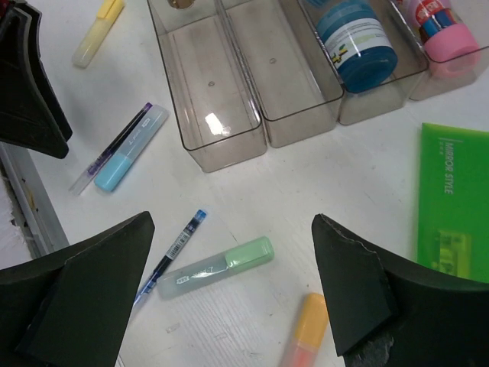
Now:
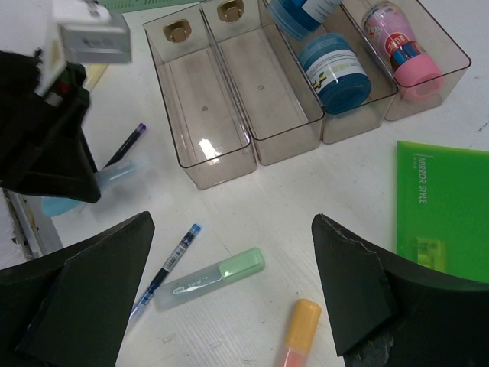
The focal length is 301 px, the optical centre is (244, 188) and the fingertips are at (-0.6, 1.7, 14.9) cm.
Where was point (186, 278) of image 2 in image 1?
[190, 267]
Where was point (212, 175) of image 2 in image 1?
[218, 157]
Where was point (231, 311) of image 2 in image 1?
[238, 302]
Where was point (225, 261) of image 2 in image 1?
[232, 250]
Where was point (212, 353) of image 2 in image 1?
[218, 345]
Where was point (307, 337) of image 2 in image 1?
[317, 333]
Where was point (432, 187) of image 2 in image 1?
[459, 176]
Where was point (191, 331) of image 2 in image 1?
[196, 321]
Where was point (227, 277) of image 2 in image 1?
[234, 267]
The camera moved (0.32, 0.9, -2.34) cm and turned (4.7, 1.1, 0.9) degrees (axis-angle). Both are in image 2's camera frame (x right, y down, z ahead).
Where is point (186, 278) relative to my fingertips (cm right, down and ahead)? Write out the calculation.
Match in image 1: (190, 267)
Lens distortion: small
Corrected for the turn = (190, 267) rotated by (-4.7, -1.1, -0.9) degrees = (184, 295)
Shift in y = 295 − 278 = 17 px
Pixels from centre = 295 − 188 = 107 px
Depth = (focal length × move down − pixels from centre × move ahead) ÷ shift = (301 × 0.9 − 107 × (-2.34)) ÷ 17 = (270.9 − (-250.38)) ÷ 17 = 521.28 ÷ 17 = 30.7 cm
Right of the camera ≈ -6.0 cm
Down from the camera ≈ 9.3 cm
From the fingertips = (right, down, depth) − fingertips = (-6.0, 9.3, 30.7) − (-0.6, 1.7, 14.9) = (-5.4, 7.6, 15.8) cm
Between the fingers? no
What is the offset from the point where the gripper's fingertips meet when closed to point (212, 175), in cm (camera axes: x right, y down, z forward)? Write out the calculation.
Match in image 1: (218, 157)
Lens distortion: small
Corrected for the turn = (218, 157) rotated by (-4.7, -1.1, -0.9) degrees = (212, 182)
Shift in y = 182 − 175 = 7 px, too small to triangulate
Depth ≈ 32.9 cm
Right of the camera = (x − centre x) × depth ÷ focal length = (212 − 244) × 32.9 ÷ 301 = -3.5 cm
Down from the camera = (y − centre y) × depth ÷ focal length = (175 − 188) × 32.9 ÷ 301 = -1.4 cm
From the fingertips = (right, down, depth) − fingertips = (-3.5, -1.4, 32.9) − (-0.6, 1.7, 14.9) = (-2.9, -3.1, 18.0) cm
Between the fingers? no
